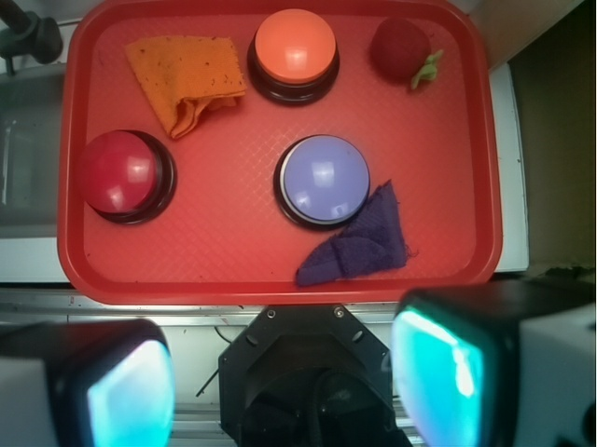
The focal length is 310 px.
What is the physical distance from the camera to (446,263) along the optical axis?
300 millimetres

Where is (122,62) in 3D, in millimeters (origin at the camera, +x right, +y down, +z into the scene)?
(-170, -174, 310)

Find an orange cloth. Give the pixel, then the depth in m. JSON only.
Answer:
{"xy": [187, 76], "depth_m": 0.263}

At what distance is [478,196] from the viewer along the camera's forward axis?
30.2cm

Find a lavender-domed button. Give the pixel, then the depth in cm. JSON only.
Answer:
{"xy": [326, 180], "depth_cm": 26.8}

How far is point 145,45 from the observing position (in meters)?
0.29

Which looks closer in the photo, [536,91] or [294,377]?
[294,377]

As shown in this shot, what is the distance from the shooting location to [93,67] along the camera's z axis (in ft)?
1.02

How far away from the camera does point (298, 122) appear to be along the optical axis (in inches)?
11.98

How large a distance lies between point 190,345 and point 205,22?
33.2 cm

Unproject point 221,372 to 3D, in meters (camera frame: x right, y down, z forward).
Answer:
(-0.055, 0.128, 0.269)

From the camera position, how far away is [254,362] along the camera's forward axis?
0.874 ft

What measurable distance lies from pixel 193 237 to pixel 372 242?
0.17 m

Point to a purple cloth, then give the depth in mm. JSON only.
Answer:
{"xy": [361, 241], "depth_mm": 273}

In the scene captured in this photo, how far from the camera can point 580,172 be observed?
244 mm

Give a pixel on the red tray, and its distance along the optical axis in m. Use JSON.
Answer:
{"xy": [233, 270], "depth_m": 0.294}

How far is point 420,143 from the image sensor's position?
0.31 metres

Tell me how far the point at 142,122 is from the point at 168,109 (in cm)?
4.3

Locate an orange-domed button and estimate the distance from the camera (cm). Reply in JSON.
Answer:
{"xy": [296, 53], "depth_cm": 27.5}

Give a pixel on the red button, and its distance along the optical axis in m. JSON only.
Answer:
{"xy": [125, 174], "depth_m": 0.264}

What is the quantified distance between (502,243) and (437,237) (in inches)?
2.43
